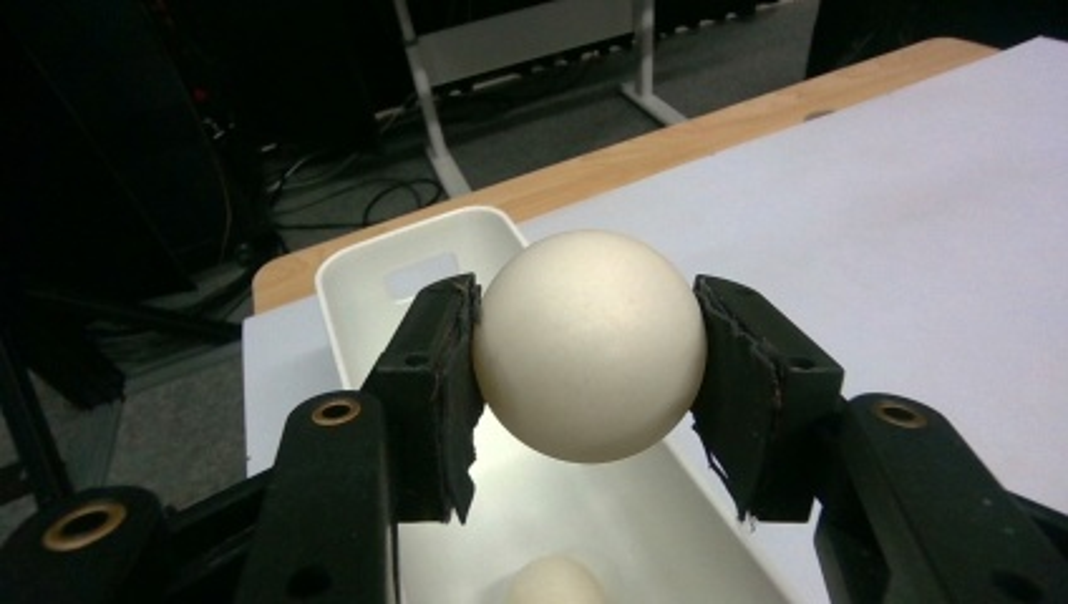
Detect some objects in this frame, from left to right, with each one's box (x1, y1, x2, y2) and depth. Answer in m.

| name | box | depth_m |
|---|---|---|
| white plastic tray | [317, 209, 786, 604] | 0.237 |
| white metal stand | [393, 0, 685, 196] | 1.716 |

